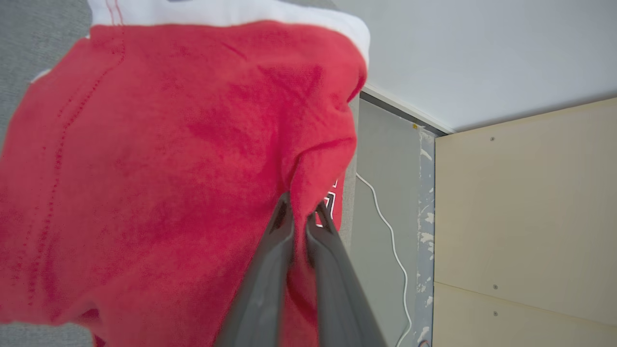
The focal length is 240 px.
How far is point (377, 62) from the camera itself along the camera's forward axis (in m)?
0.568

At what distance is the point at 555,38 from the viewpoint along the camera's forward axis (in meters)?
0.432

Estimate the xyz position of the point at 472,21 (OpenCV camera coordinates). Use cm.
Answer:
(32.5, -33.1, 42.9)

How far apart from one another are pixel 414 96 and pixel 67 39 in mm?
737

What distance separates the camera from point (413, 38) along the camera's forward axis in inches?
19.17

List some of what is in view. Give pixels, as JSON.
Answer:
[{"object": "garment", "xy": [159, 159]}, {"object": "beige panel", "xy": [525, 217]}, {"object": "white cable", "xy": [393, 242]}]

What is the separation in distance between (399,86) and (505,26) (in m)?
0.255

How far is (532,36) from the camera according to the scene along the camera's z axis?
439 mm

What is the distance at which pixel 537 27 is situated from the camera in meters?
0.418

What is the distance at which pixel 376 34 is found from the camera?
0.489 metres

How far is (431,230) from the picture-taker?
88.9cm

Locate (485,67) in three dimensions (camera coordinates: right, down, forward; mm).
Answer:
(434, -302, 539)

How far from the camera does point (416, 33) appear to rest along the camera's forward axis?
1.560 ft
